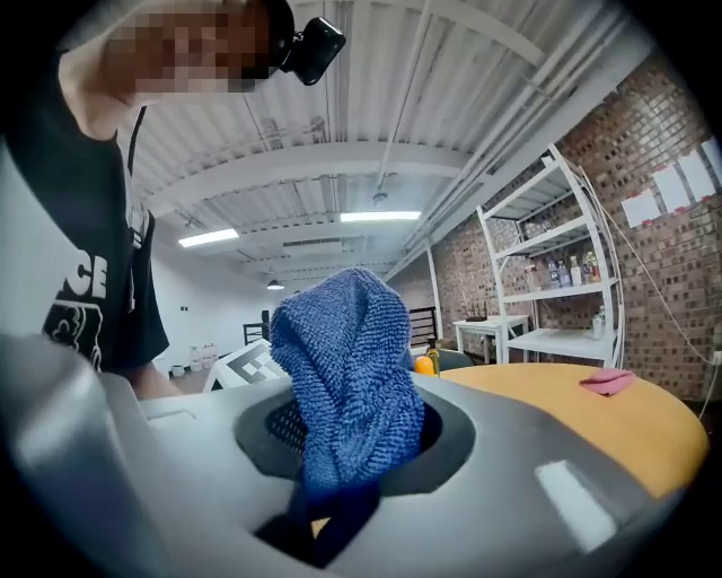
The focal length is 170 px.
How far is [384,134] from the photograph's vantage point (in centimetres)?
159.0

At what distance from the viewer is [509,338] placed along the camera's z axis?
137.7cm

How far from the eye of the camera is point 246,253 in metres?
4.192

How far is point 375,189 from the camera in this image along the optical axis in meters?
2.551

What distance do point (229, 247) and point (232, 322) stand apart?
2012 mm

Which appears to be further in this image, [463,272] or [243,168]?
[463,272]

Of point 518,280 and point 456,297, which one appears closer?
point 518,280

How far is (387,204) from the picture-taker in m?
3.034

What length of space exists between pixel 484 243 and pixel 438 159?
135.6cm

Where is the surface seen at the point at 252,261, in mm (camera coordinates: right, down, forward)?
(-3354, -734, 4728)

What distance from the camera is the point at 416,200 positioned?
290.8 centimetres

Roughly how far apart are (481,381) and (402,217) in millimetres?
2327

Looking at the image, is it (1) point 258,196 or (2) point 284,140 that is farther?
(1) point 258,196

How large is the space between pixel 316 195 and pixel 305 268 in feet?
9.073

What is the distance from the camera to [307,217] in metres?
3.148

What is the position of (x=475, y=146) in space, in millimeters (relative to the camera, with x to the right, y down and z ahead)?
(1542, -1863, 1636)

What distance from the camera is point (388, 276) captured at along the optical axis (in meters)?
5.370
